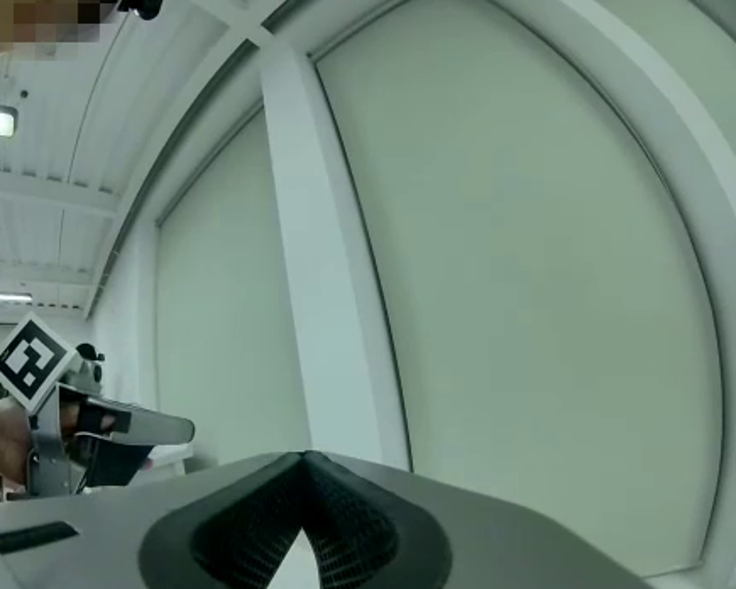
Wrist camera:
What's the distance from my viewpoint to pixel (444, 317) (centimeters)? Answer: 68.0 centimeters.
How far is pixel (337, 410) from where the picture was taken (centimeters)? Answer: 59.4 centimeters.
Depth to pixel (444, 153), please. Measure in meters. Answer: 0.740 meters.
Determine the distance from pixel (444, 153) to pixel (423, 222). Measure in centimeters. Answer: 22.6 centimeters.
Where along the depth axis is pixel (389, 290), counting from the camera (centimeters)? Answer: 75.6 centimeters.
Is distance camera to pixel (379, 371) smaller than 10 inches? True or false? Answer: False.
